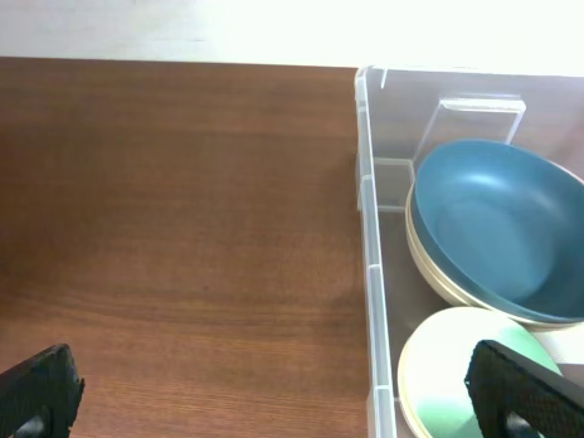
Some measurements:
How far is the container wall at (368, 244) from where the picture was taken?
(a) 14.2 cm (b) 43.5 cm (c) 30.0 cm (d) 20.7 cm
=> c
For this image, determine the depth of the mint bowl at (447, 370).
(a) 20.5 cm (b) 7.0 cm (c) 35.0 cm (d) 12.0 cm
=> c
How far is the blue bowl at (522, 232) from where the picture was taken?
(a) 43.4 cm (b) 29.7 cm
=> a
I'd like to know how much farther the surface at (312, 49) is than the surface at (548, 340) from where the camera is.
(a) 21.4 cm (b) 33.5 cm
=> a
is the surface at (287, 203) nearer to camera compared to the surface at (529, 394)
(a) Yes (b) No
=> b
